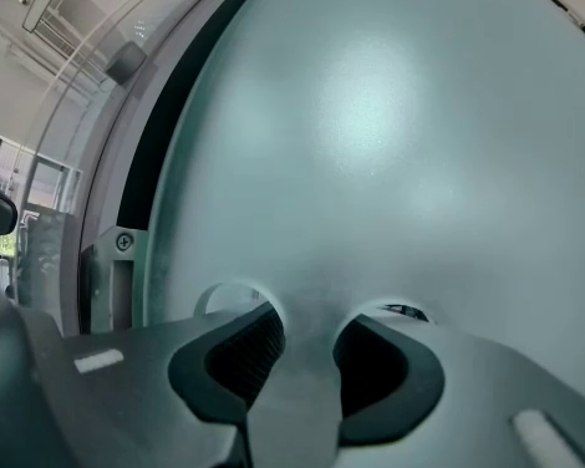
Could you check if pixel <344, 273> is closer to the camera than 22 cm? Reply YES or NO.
YES.
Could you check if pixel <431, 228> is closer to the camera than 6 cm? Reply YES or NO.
NO.
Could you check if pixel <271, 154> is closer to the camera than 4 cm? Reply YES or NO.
NO.
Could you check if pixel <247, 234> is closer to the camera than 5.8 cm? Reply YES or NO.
NO.
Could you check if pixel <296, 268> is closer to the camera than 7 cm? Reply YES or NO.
NO.
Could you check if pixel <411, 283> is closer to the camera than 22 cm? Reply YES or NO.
YES.
